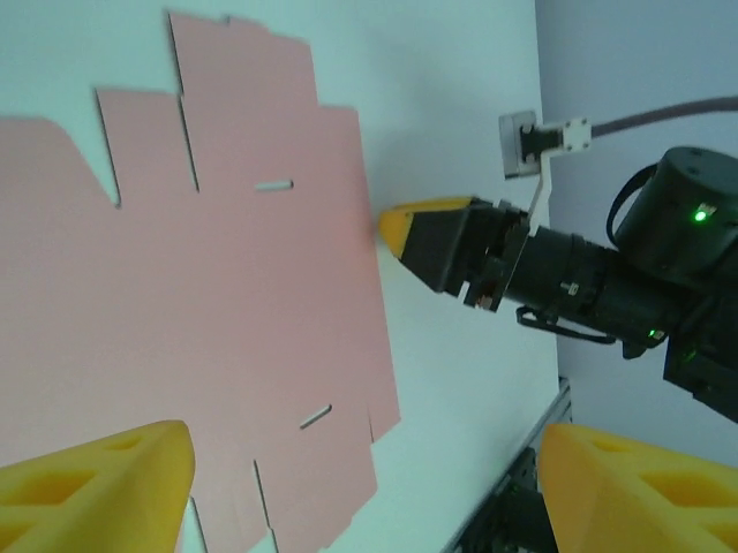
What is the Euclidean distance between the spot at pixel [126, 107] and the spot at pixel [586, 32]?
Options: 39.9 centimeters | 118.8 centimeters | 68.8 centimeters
68.8 centimeters
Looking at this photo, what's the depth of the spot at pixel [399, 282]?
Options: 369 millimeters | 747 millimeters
369 millimeters
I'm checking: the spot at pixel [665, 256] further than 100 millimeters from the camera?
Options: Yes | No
Yes
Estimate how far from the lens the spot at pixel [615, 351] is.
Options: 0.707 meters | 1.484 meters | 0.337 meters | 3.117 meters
0.707 meters
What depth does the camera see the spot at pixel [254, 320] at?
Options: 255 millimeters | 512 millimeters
255 millimeters
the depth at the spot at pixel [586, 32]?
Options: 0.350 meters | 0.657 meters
0.657 meters
